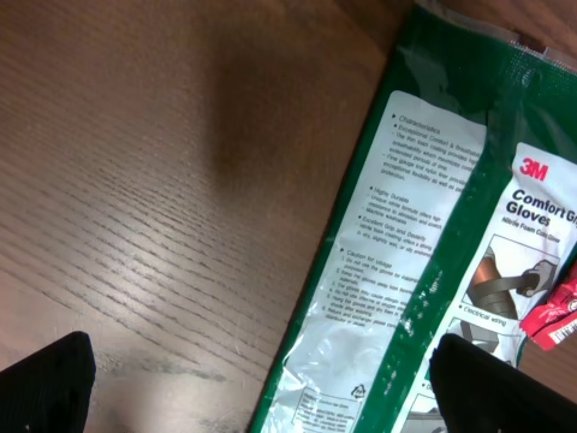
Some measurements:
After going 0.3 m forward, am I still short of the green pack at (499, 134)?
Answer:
No
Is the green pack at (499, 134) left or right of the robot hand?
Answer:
right
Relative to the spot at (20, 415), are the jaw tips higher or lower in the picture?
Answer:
Higher
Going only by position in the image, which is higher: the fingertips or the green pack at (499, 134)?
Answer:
The green pack at (499, 134)
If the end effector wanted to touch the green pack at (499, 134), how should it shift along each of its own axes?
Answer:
Right: 0.117 m, up: 0.025 m and forward: 0.116 m
